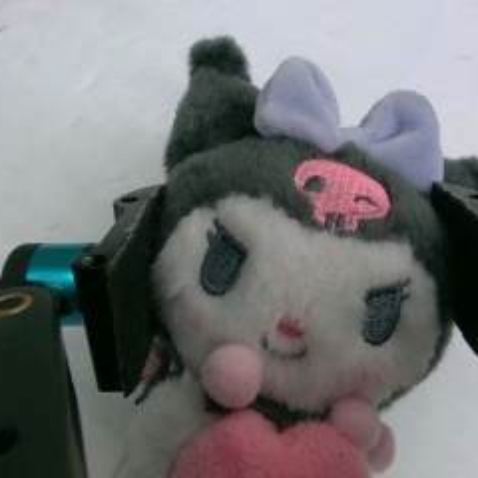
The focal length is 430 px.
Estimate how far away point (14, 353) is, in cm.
5.8
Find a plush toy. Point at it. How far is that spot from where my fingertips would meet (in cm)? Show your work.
Where the fingertips would meet: at (298, 263), depth ~ 11.2 cm
Plush toy: at (303, 293), depth ~ 7.6 cm
Forward = object depth - fingertip depth = 7.6 - 11.2 = -3.6 cm
Right of the fingertips ~ -0.2 cm
Down from the fingertips ~ 0.3 cm
Distance = sqrt(forward**2 + right**2 + down**2) = sqrt((-3.6)**2 + (-0.2)**2 + 0.3**2) = 3.6 cm
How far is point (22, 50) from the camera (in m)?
0.16
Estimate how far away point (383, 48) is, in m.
0.19
